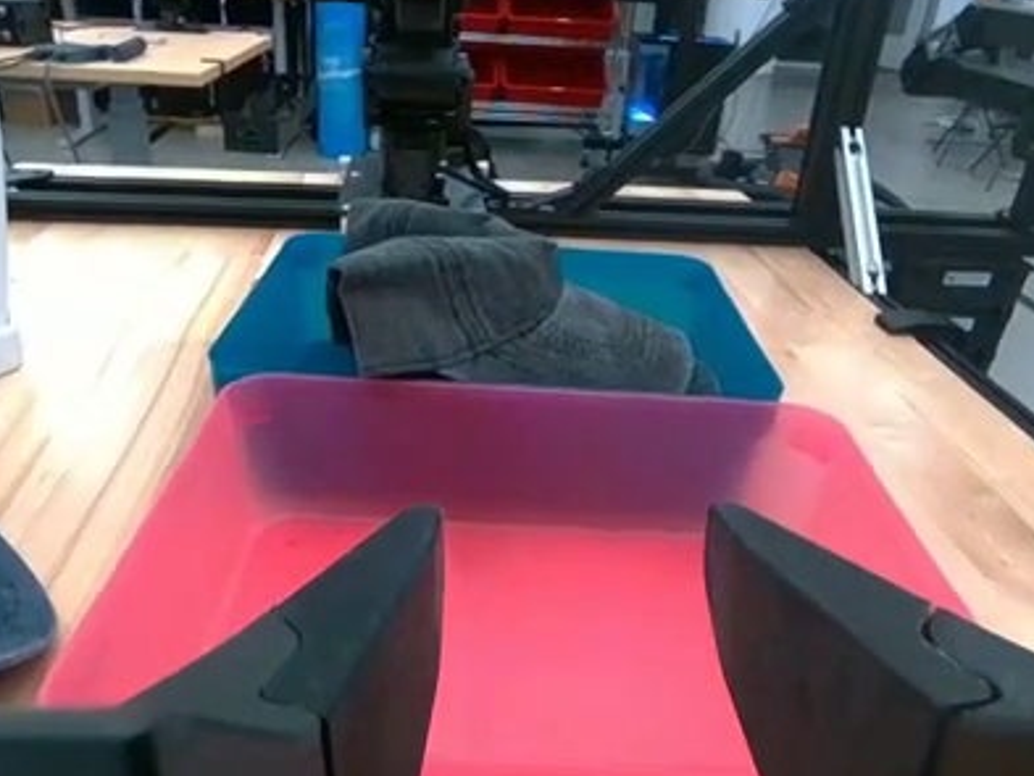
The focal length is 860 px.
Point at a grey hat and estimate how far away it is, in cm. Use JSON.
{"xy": [461, 309], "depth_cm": 35.5}
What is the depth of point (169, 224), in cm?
74.9
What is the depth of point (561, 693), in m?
0.301
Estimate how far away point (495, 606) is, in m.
0.337
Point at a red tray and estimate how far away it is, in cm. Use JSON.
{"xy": [590, 772], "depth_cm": 27.2}
